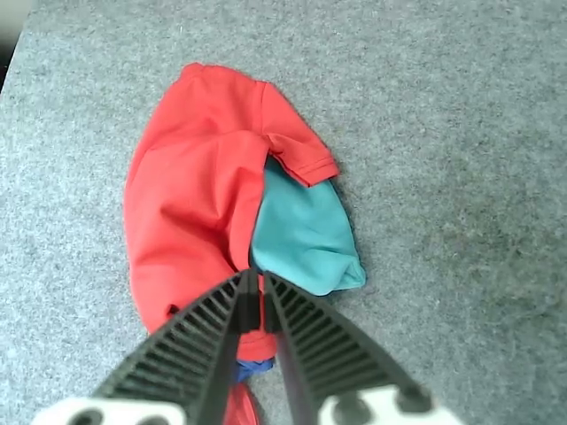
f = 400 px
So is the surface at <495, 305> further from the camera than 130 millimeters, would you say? yes
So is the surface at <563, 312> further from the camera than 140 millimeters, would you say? yes
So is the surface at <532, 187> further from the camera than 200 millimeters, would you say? yes
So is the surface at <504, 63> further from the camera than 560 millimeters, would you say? no
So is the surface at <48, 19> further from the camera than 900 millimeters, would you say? no
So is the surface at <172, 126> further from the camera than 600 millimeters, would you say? no
